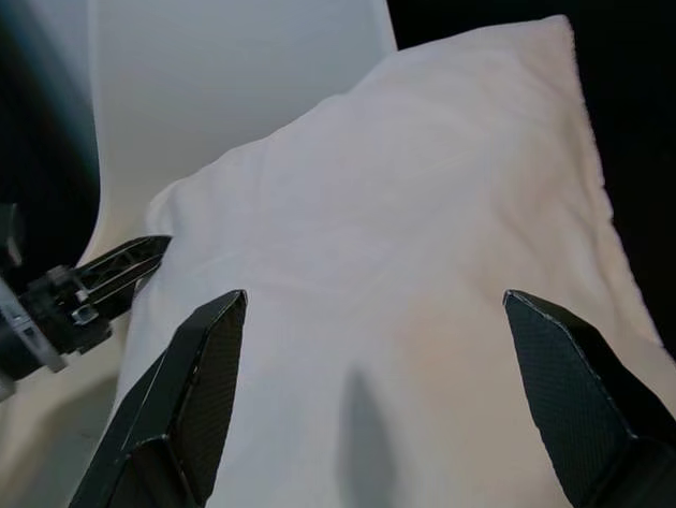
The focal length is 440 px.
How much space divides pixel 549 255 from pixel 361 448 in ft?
0.451

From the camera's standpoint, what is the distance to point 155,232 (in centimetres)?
32.1

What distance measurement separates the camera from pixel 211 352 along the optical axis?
0.278 feet

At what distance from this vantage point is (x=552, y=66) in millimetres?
311

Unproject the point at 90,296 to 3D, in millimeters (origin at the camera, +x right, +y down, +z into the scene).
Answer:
(-165, 29, 289)

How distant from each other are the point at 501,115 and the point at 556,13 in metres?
0.157

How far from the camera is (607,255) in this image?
0.256 metres

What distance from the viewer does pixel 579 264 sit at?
0.760 ft

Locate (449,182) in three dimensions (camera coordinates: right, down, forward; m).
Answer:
(0.064, -0.041, 0.249)

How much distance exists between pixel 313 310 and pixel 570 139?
0.647 feet

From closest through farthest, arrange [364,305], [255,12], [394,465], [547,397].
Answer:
[547,397], [394,465], [364,305], [255,12]

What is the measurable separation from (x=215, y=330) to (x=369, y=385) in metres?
0.111

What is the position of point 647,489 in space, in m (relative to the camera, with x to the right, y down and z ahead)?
(0.047, 0.036, 0.067)

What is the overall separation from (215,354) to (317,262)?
15.6cm

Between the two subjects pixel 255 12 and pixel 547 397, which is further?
pixel 255 12

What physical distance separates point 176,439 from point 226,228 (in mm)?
220

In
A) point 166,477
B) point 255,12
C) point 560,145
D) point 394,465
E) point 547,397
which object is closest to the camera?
point 166,477

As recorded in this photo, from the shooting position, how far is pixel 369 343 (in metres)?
0.196

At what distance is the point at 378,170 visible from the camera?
0.901ft

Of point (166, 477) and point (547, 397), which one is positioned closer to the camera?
point (166, 477)

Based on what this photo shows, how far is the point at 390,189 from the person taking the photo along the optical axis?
0.854 ft

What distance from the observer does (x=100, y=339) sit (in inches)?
11.91
